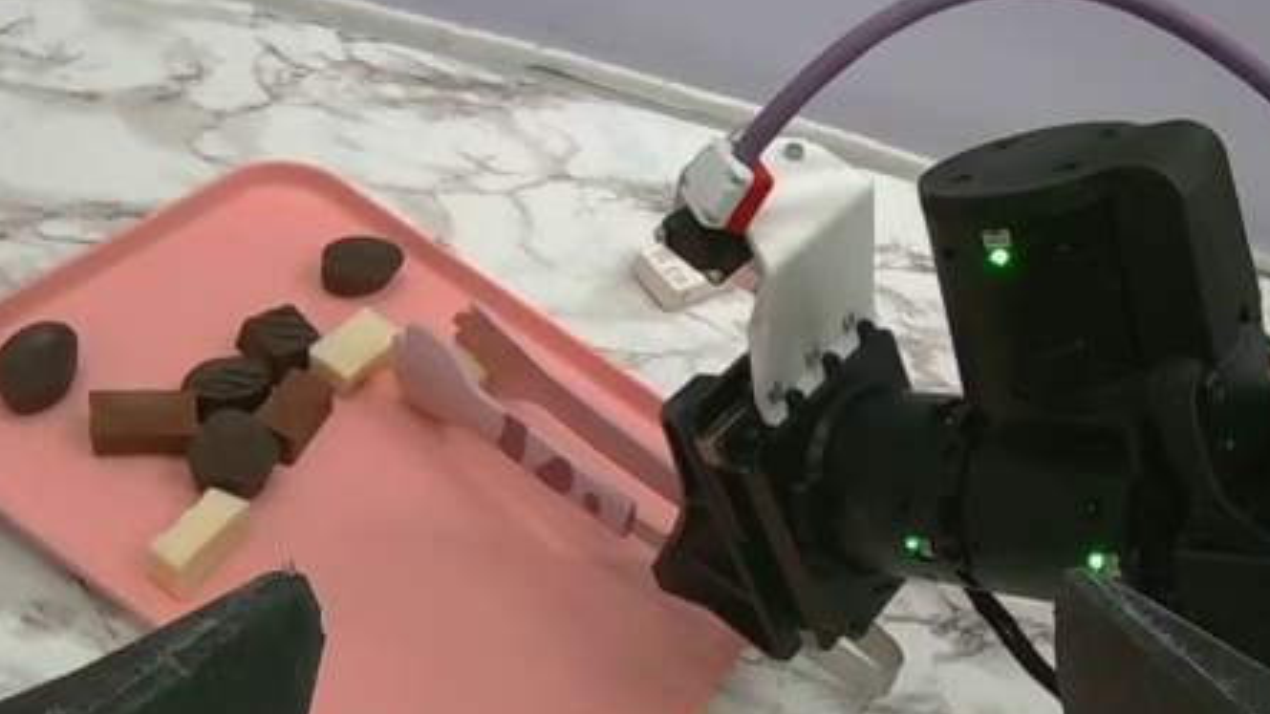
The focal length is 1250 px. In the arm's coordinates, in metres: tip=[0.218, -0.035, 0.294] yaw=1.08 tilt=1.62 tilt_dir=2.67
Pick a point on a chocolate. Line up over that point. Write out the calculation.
Chocolate: pixel (35, 362)
Spot straight below the gripper: below the image
Offset right in the image ≈ -0.168 m
Offset up in the image ≈ 0.239 m
Image right, in the arm's axes = (cos(yaw), sin(yaw)) = (cos(1.08), sin(1.08)) = (0.471, 0.882)
Image up, in the arm's axes = (-sin(yaw), cos(yaw)) = (-0.882, 0.471)
Move = offset right × image right + offset up × image up = -0.168 × (0.471, 0.882) + 0.239 × (-0.882, 0.471) = (-0.290, -0.036) m
Target = tip + move = (0.218, -0.035) + (-0.290, -0.036) = (-0.072, -0.071) m
Length of the move = √((-0.290)² + (-0.036)²) = 0.292 m
Lined up to begin with (within 0.02 m)? 0.292 ≥ 0.02, so no
